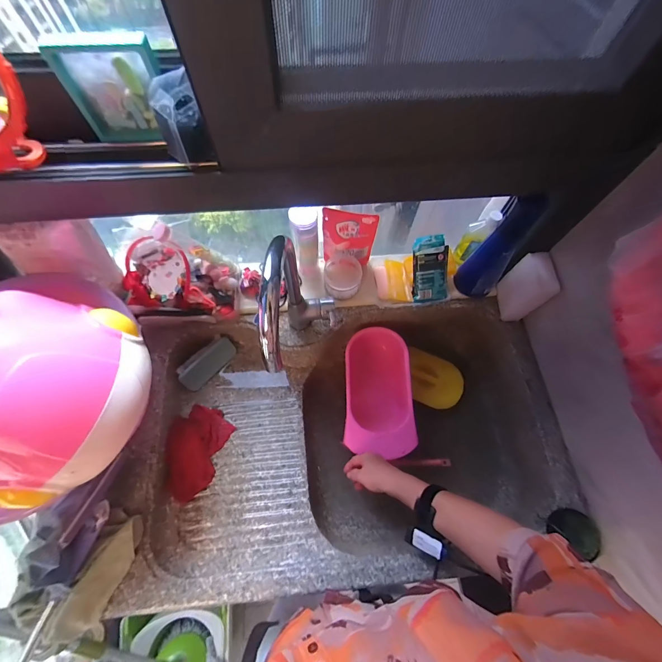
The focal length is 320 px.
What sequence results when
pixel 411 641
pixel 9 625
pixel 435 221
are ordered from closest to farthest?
pixel 411 641 → pixel 9 625 → pixel 435 221

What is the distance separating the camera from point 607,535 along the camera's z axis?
561 millimetres

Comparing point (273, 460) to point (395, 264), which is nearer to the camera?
point (273, 460)

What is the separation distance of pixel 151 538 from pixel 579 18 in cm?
101.9

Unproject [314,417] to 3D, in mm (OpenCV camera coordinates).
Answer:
(-40, 213, 782)

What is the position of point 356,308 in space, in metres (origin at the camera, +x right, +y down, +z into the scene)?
(0.060, -0.051, 0.734)

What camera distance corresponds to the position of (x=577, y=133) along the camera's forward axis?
0.47 meters

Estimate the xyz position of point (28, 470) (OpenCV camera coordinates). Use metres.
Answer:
(-0.325, 0.150, 0.342)

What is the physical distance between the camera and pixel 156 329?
2.243 feet

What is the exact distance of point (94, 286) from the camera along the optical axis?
0.59 meters

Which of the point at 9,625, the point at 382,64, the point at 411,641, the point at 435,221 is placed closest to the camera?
the point at 411,641

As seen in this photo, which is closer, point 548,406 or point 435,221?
point 548,406

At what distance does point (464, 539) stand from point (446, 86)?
800 millimetres

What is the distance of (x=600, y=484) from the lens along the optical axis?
555mm

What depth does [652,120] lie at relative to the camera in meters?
0.39

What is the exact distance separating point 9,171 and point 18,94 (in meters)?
0.10

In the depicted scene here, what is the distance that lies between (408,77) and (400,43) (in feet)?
0.19

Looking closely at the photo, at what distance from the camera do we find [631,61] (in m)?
0.36

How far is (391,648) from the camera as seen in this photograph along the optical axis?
0.906ft

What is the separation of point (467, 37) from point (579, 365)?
623 mm

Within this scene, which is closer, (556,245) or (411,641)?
(411,641)

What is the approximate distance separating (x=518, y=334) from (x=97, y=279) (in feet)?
2.89

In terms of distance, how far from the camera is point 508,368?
2.359 ft
